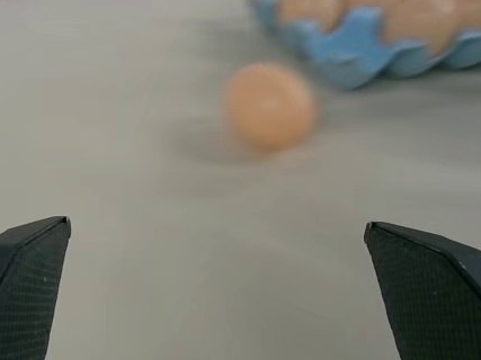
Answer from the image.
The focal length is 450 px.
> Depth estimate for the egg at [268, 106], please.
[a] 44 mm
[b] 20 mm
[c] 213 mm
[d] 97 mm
c
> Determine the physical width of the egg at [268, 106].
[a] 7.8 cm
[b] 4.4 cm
b
